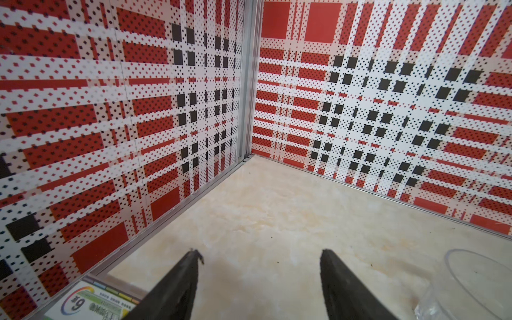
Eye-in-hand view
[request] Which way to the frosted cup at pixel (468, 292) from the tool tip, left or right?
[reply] Right
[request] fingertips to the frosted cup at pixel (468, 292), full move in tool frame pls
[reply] 18.9 cm right, 8.6 cm down and 3.0 cm forward
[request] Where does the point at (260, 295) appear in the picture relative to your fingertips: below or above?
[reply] Below
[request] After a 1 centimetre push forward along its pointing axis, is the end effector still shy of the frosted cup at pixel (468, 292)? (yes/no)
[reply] Yes
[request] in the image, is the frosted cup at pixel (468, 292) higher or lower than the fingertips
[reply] Lower
